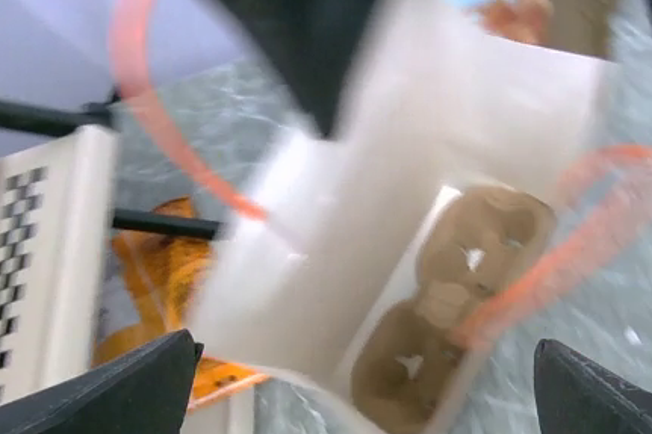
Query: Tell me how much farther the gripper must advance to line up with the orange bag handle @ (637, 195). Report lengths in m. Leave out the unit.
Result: 0.304
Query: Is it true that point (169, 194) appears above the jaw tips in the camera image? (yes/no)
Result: yes
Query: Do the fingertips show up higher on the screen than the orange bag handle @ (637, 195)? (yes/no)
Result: no
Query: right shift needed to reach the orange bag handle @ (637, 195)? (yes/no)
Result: yes
